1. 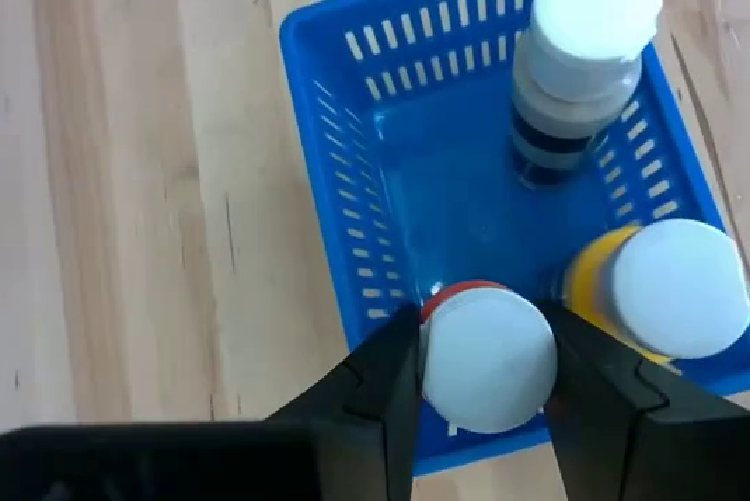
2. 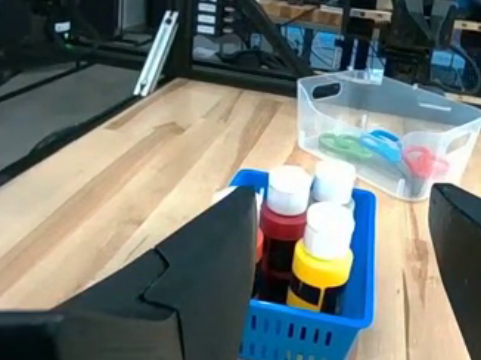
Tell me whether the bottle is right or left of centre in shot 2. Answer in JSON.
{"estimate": "right"}

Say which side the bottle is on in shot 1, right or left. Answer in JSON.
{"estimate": "right"}

